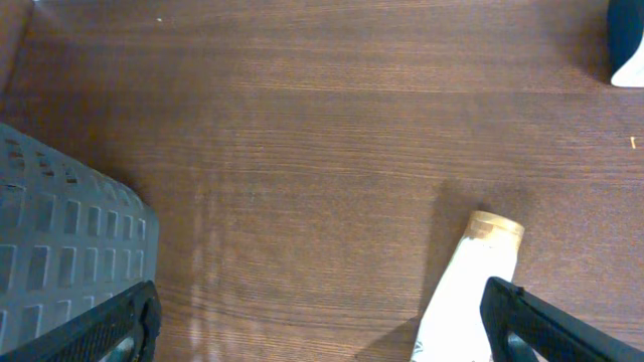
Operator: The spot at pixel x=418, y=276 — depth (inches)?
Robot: 13.4 inches
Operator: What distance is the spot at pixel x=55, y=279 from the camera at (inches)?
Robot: 8.6 inches
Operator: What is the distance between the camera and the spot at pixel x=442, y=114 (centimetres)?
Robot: 37.9 centimetres
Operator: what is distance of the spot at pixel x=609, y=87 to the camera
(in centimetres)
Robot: 36.3 centimetres
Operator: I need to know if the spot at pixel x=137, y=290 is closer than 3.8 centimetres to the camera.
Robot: No
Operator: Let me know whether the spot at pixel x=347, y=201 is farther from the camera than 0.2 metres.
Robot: Yes
